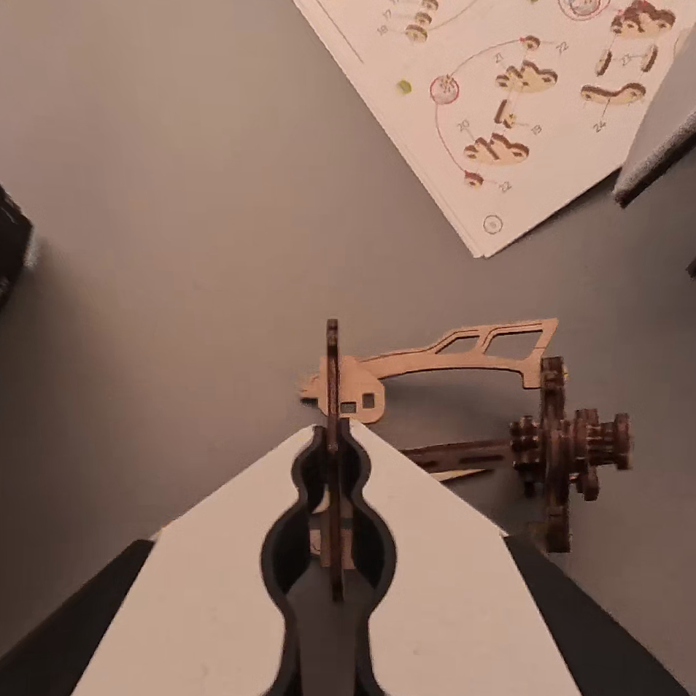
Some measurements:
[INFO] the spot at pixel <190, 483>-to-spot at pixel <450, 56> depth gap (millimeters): 53
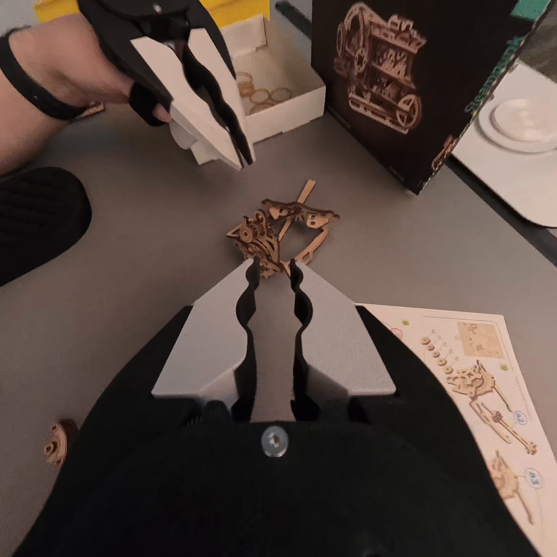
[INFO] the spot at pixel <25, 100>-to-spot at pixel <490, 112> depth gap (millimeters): 41
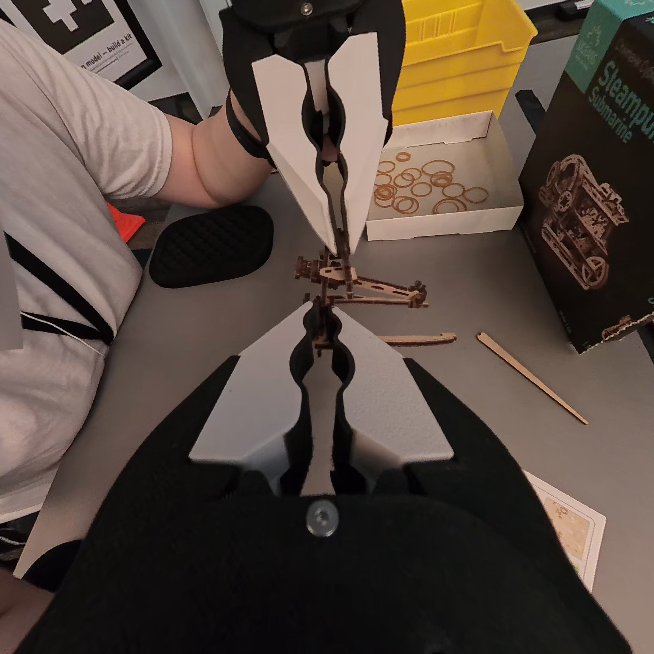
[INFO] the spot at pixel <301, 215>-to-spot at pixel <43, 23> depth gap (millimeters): 126
